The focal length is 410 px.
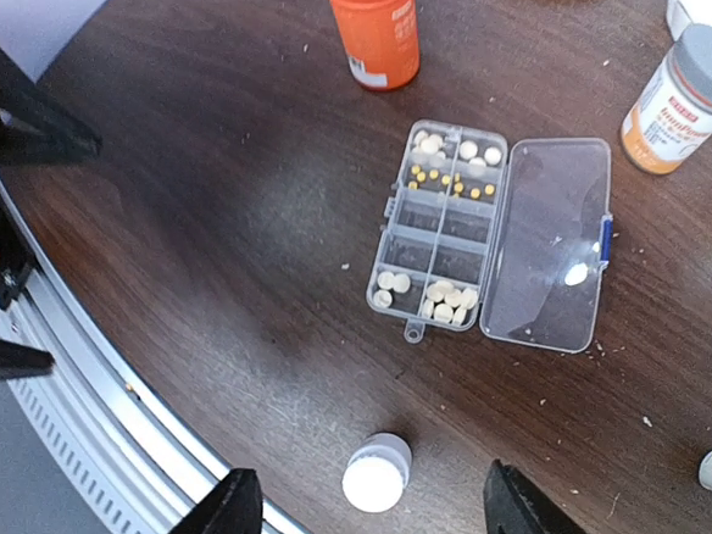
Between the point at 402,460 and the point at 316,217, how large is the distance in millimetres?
163

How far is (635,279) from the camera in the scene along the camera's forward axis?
228 mm

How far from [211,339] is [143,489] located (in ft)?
0.433

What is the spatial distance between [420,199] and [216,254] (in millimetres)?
146

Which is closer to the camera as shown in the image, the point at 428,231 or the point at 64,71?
the point at 428,231

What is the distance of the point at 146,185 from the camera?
31.2 cm

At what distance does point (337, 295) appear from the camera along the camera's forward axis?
261 millimetres

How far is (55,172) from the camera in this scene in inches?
13.55

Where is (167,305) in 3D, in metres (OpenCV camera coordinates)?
(-0.138, 0.028, 0.282)

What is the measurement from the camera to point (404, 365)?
244 mm

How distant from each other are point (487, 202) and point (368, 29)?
0.431ft

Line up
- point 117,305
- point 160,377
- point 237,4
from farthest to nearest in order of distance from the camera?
point 237,4
point 117,305
point 160,377

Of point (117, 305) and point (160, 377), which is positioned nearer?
point (160, 377)

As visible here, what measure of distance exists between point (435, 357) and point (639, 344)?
135 mm

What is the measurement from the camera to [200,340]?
0.888 feet

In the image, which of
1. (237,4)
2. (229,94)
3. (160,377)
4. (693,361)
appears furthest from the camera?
(237,4)

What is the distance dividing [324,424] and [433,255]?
0.404 ft

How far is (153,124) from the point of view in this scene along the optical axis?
12.91 inches

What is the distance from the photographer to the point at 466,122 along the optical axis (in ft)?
0.900

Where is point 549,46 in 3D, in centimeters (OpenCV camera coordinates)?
(15.6, -17.9, 27.8)

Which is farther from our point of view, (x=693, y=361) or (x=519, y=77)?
(x=519, y=77)

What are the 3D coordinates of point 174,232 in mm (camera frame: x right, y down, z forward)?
(-138, -27, 295)

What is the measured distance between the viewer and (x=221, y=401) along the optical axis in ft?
0.847
